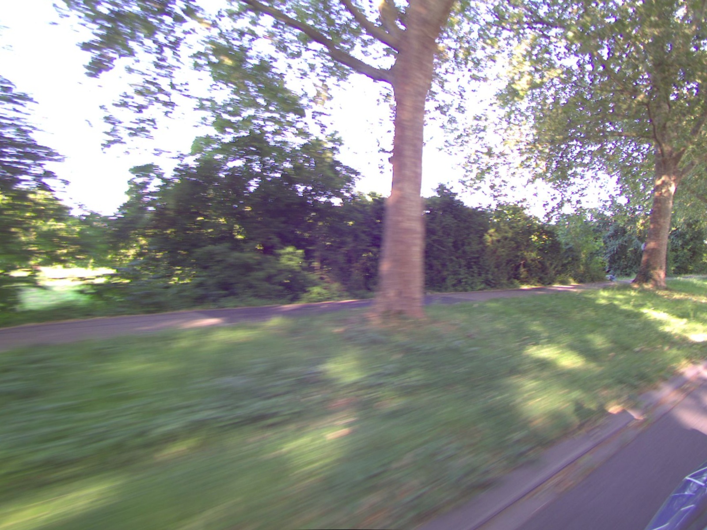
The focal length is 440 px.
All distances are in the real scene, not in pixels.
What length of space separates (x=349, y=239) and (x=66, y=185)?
323 inches

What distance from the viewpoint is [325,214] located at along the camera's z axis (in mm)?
15024

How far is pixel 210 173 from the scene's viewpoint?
14.1 meters

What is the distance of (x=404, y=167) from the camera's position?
27.1 feet

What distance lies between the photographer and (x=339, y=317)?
8012 millimetres

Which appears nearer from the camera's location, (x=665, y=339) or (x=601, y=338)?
(x=601, y=338)

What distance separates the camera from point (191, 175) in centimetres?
1241

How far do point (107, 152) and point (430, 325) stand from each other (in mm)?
11974

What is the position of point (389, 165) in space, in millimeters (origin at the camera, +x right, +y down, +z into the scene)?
(709, -1880, 8584)

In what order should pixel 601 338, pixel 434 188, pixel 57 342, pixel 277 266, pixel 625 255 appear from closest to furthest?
pixel 57 342 → pixel 601 338 → pixel 277 266 → pixel 434 188 → pixel 625 255

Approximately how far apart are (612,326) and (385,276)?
4.39 metres

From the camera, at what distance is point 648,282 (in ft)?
62.2

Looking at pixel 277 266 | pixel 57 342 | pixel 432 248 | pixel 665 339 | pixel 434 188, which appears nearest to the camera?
pixel 57 342

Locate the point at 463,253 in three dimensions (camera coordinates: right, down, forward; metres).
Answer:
(4.86, -0.49, 19.43)

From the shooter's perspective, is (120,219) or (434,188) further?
(434,188)

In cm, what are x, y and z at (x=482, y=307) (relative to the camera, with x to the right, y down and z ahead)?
(308, 96, 1053)

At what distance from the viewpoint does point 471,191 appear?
65.7ft

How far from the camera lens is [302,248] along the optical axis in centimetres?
1591

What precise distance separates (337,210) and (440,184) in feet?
15.6

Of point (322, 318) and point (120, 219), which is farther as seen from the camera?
point (120, 219)

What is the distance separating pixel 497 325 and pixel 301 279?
24.0 feet

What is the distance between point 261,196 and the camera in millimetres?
15066

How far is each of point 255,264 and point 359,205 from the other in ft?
18.2
